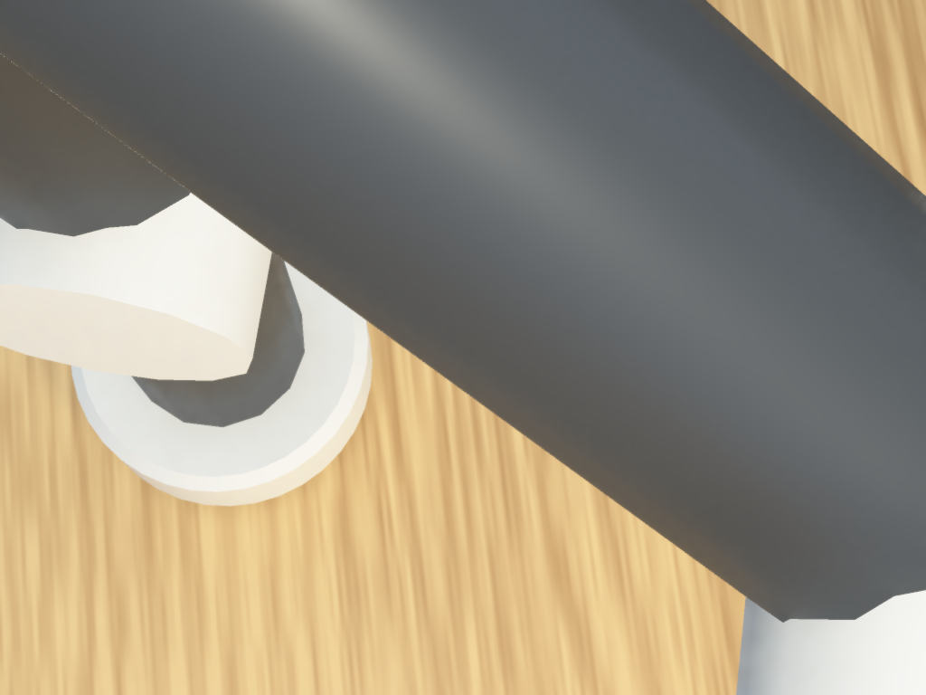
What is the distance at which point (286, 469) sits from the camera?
51.3 cm

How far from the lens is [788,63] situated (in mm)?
585

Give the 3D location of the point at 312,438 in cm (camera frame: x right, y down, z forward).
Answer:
(-4.7, 2.9, 51.3)

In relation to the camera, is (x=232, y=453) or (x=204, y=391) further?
(x=232, y=453)

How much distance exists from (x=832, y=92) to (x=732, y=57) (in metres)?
0.41

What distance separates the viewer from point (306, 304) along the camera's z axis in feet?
1.72

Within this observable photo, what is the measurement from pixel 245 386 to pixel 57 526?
0.11m

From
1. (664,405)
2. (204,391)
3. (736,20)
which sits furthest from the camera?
(736,20)

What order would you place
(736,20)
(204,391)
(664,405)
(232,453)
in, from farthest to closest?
(736,20) → (232,453) → (204,391) → (664,405)

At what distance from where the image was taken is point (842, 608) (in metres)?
0.20

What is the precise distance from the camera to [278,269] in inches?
17.66

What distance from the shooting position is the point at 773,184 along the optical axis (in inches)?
7.12

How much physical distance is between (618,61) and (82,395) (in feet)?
1.23

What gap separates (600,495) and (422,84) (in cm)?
38.8

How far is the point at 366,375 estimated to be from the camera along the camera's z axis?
530 millimetres

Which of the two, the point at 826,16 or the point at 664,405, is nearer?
the point at 664,405

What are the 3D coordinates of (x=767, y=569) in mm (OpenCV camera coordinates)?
(38, 27, 202)

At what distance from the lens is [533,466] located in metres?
0.55

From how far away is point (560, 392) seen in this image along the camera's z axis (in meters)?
0.19

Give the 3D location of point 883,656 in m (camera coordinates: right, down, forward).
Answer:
(0.051, 0.038, 0.198)

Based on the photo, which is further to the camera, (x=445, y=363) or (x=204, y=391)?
(x=204, y=391)

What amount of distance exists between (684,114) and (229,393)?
0.32m
